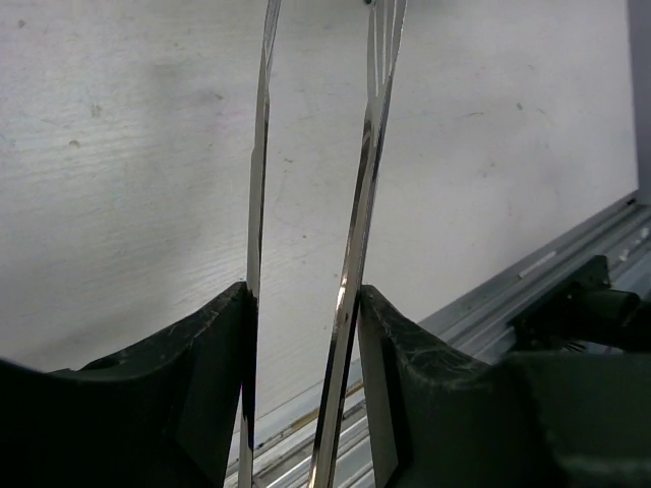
### Depth reading at the spot at pixel column 185, row 297? No need to be exact. Say it as you would aloud.
twenty-three centimetres

### Straight-line distance, the spot at pixel column 578, row 58 to the spot at pixel column 21, row 153? No need to be exact. Say it as you would aloud.
fifty-four centimetres

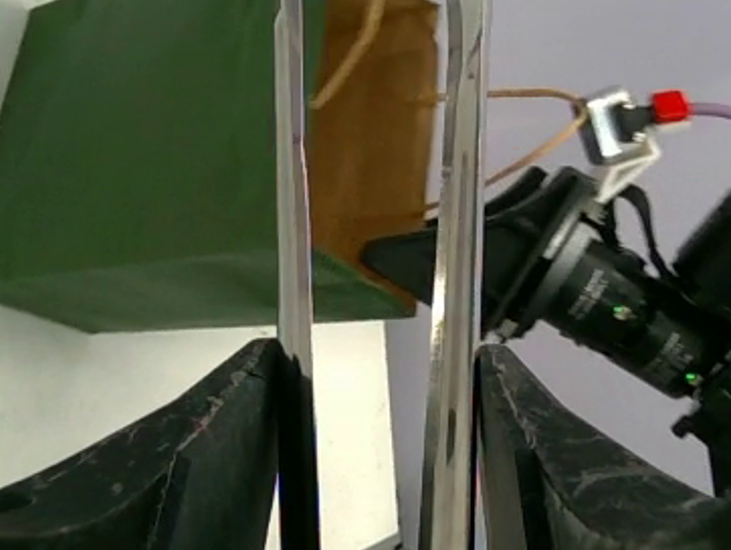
### Depth reading at the spot at pixel column 633, row 114? No need to be exact. Say it as you would aloud.
forty-three centimetres

### Straight-line distance, the spot at pixel column 251, row 164 to the spot at pixel column 19, row 524? No need to be exact. Say it as you would aloud.
thirty-three centimetres

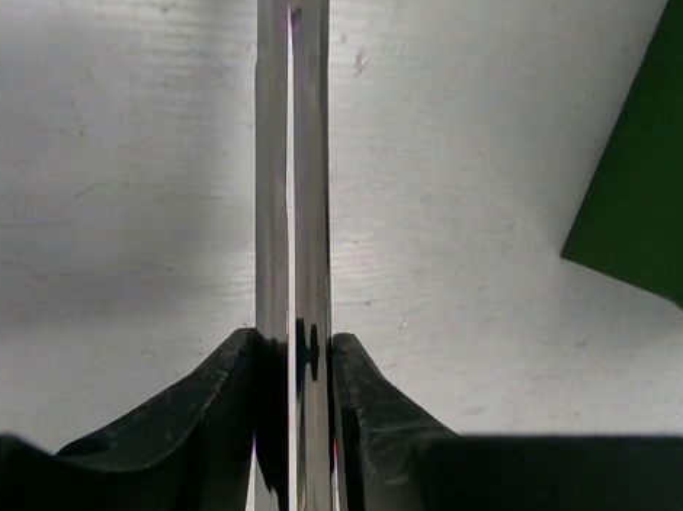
### Depth reading at the spot at pixel column 449, row 472? No need to be exact. Say it as you would aloud.
four centimetres

### Straight-line distance, the spot at pixel column 41, row 309 to the spot at pixel column 449, row 472? No need to be exact. Say it as you would aloud.
seventeen centimetres

